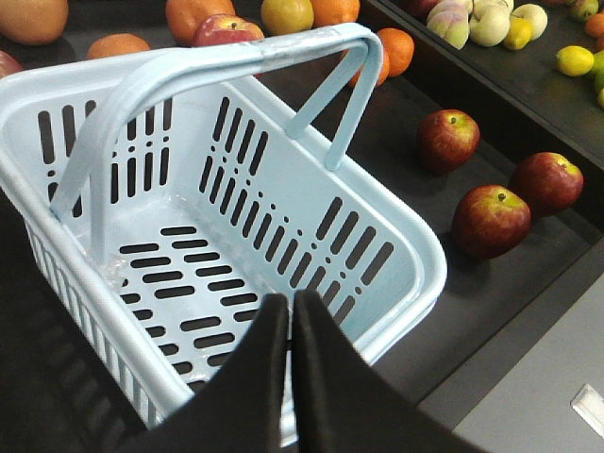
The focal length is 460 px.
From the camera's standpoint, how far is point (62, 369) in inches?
13.03

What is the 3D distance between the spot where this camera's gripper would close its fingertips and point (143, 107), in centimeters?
11.3

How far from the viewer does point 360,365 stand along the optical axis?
0.267 feet

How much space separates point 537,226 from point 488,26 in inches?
23.50

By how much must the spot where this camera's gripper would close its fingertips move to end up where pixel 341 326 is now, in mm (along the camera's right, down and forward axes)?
(41, 69, 257)

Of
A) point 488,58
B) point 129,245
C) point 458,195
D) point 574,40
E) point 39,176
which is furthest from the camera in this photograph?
point 574,40

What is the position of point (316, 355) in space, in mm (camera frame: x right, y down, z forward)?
(5, 27, 85)

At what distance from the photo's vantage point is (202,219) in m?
0.453

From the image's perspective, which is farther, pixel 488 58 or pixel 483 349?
pixel 488 58

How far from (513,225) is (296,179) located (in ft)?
0.837

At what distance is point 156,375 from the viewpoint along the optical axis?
0.679 ft

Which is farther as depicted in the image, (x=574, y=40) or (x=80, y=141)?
(x=574, y=40)

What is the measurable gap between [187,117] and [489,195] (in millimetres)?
323

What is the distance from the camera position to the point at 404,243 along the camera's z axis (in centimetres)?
31.5

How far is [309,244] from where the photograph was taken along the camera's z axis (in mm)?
388

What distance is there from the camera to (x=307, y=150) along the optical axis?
0.360 m

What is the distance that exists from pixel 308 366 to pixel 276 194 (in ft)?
1.026

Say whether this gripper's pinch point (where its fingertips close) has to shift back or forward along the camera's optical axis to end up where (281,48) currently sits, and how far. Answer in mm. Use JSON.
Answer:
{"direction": "forward", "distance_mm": 82}

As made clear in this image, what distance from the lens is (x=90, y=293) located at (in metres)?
0.224

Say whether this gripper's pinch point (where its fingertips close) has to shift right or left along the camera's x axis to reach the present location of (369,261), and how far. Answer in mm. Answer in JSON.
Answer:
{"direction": "right", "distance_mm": 58}

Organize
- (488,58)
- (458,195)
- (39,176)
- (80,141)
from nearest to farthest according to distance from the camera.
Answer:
(80,141) < (39,176) < (458,195) < (488,58)

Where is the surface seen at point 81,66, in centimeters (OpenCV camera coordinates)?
(-13.8, -9.1, 31.2)

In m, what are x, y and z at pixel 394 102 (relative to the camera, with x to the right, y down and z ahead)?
(0.164, -0.160, 0.733)

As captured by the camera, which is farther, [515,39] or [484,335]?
[515,39]

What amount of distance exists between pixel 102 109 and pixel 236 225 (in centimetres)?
25.7

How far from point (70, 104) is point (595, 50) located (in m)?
1.405

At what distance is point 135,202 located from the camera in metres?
0.431
